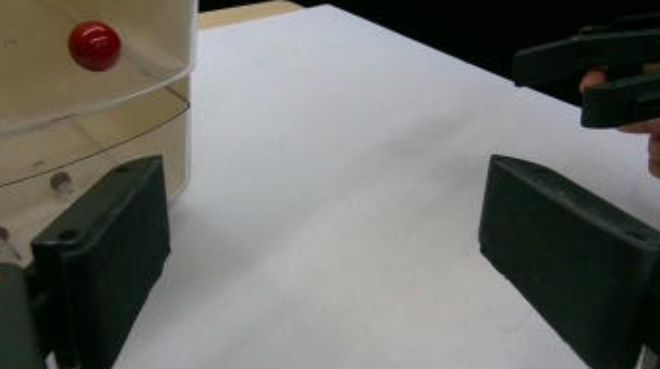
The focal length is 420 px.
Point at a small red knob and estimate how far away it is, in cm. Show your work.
Pixel: (95, 43)
Opposite edges: (94, 22), (94, 70)
Span in the image = 70 - 22 = 48 px
Real span ~ 1.6 cm
Distance from the camera = focal length * real span / span in the image = 420 * 1.6 / 48 = 14.0 cm
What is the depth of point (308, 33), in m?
0.582
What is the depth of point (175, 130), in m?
0.230
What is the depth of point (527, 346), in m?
0.233
